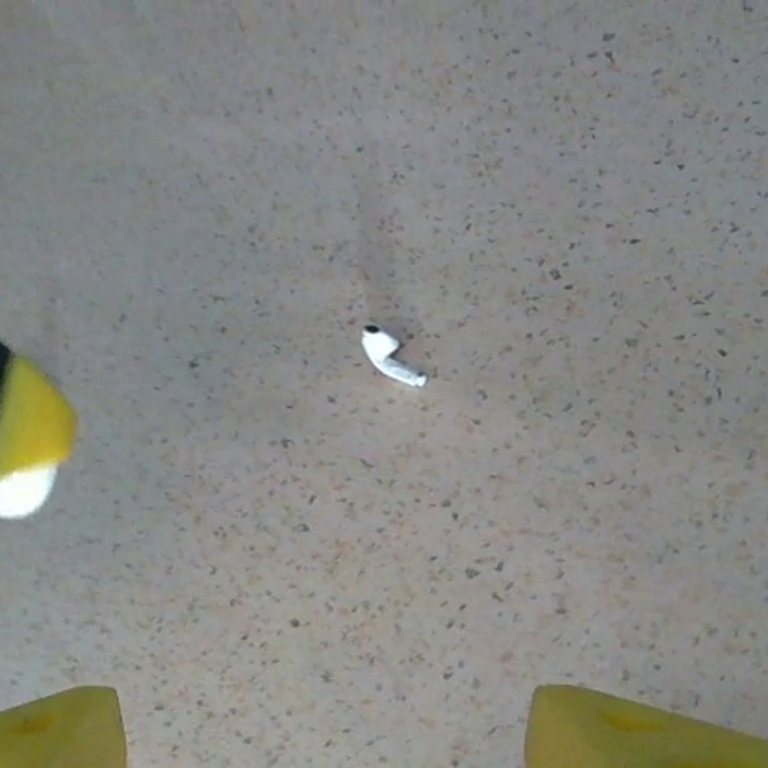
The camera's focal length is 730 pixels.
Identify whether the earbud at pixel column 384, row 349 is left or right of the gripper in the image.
I'm going with right.
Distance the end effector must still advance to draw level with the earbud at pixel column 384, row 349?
204 mm from the fingertips.
